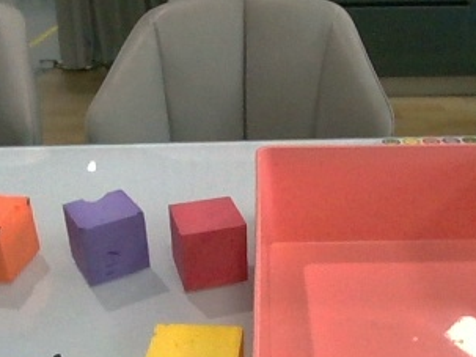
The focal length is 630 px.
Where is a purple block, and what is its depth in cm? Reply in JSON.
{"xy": [109, 242], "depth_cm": 56.8}
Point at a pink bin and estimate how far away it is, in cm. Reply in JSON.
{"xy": [437, 301], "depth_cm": 54.5}
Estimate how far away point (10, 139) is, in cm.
100.1
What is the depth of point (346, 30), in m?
1.025
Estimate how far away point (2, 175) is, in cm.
81.0
